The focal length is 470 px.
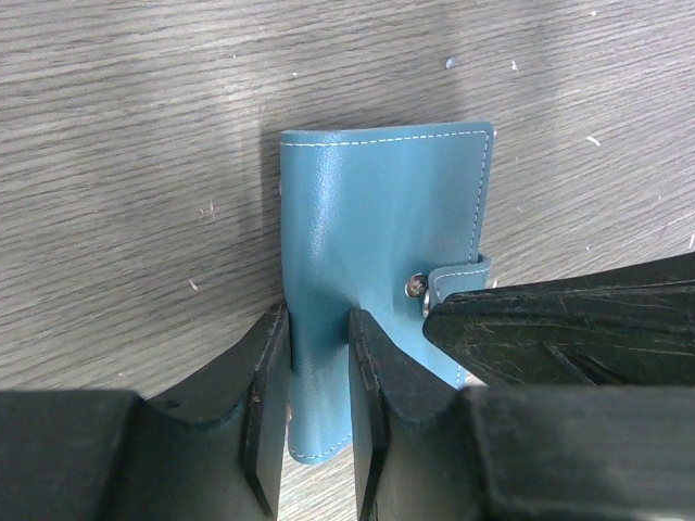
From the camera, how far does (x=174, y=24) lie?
113mm

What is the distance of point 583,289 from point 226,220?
0.321ft

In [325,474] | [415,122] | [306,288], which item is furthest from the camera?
[325,474]

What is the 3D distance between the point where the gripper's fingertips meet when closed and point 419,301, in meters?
0.037

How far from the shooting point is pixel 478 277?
0.170m

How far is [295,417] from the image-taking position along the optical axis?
0.150m

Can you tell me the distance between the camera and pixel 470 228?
0.161 meters

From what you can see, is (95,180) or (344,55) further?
(344,55)

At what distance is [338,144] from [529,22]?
0.330 feet

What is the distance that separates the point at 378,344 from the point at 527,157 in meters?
0.120

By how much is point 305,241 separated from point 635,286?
0.082 m

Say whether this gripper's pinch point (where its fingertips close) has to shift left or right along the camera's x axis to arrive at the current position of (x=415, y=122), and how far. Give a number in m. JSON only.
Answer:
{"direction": "right", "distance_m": 0.033}

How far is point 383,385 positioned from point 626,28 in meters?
0.197

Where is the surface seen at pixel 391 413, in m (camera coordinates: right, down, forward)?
(0.006, 0.022, 0.069)

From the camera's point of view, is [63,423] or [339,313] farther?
[339,313]

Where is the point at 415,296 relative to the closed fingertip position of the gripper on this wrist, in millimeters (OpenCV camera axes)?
(33, -7, 9)

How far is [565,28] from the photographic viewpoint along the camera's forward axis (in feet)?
0.593

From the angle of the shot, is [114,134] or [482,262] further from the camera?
[482,262]

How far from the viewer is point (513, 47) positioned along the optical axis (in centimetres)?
17.0

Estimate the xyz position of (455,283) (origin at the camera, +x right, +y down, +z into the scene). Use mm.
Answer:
(37, 8, 164)

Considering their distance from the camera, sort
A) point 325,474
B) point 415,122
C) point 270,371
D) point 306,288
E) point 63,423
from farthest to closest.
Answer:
point 325,474 → point 415,122 → point 306,288 → point 270,371 → point 63,423

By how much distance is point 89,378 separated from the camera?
12.7 centimetres

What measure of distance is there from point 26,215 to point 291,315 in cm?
7.2

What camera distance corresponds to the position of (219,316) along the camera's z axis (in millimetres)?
142

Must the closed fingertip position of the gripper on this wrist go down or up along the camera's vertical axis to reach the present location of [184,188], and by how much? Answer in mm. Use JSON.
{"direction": "up", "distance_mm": 38}

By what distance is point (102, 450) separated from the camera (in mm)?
33

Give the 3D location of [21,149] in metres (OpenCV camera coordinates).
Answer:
(-0.076, -0.026, 0.104)
